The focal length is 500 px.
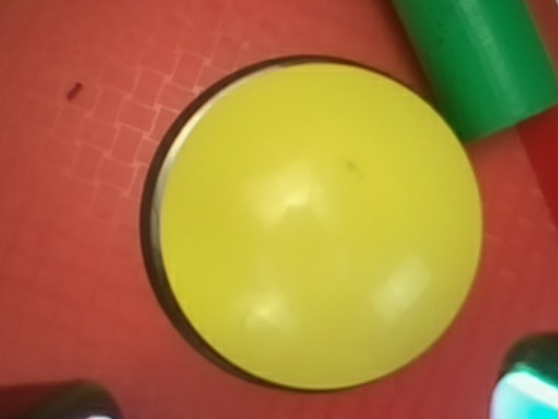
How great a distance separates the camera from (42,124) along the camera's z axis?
0.140m

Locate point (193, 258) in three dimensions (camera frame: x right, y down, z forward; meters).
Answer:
(-0.018, 0.010, 0.107)

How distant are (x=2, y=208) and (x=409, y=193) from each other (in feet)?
0.362

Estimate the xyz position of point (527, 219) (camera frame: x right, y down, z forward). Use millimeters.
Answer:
(76, 3, 146)

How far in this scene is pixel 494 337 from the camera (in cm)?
14.6

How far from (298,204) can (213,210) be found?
0.018 metres

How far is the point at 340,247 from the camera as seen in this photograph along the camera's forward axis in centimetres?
10.5

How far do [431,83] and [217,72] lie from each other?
0.060 metres

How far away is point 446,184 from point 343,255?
2.9 centimetres

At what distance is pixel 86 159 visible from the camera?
0.462 feet

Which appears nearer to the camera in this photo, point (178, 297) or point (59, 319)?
point (178, 297)

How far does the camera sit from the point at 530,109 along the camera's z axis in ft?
0.380

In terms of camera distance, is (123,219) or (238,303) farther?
(123,219)

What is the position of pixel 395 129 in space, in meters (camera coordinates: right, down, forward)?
(0.026, -0.018, 0.108)

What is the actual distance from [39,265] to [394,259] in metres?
0.098

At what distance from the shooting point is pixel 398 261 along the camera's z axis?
0.107m

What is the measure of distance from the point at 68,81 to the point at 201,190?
6.2 cm

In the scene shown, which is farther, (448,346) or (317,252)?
(448,346)

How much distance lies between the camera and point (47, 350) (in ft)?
0.461

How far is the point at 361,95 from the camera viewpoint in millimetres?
108

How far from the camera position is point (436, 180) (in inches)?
4.29
